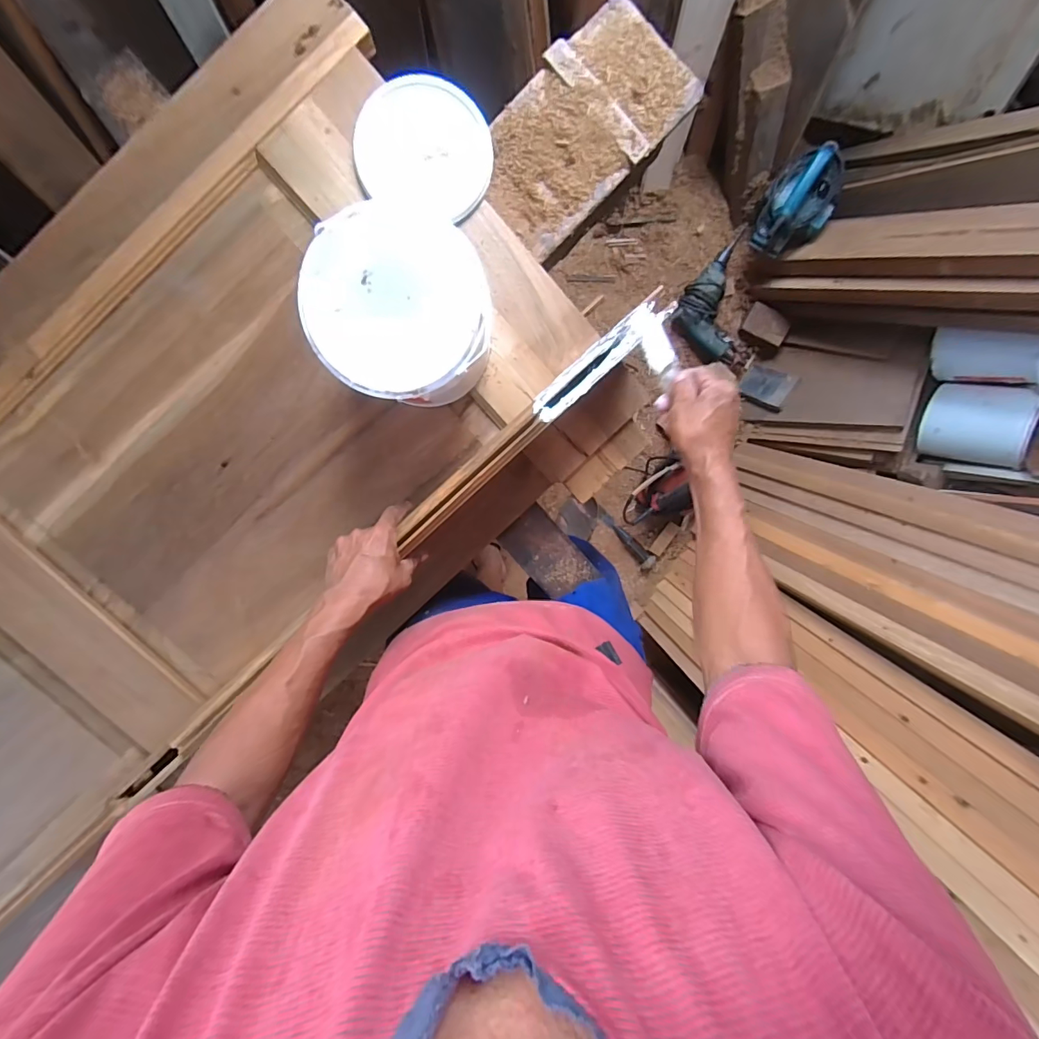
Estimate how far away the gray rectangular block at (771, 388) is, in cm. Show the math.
Edge pixels: (742, 375), (787, 397)
Actual size ≈ 13.8 cm
Size in the image = sqrt((787 - 742)^2 + (397 - 375)^2) = 50 px
Focal length ≈ 460 px
Distance = focal length * actual size / size in the image = 460 * 13.8 / 50 = 127.0 cm
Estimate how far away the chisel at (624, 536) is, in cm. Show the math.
Edge pixels: (598, 504), (651, 566)
Actual size ≈ 24.1 cm
Size in the image = sqrt((651 - 598)^2 + (566 - 504)^2) = 82 px
Distance = focal length * actual size / size in the image = 460 * 24.1 / 82 = 135.2 cm
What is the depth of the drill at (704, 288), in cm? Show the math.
Edge pixels: (742, 228), (735, 364)
Actual size ≈ 36.0 cm
Size in the image = sqrt((742 - 735)^2 + (364 - 228)^2) = 136 px
Distance = focal length * actual size / size in the image = 460 * 36.0 / 136 = 121.8 cm
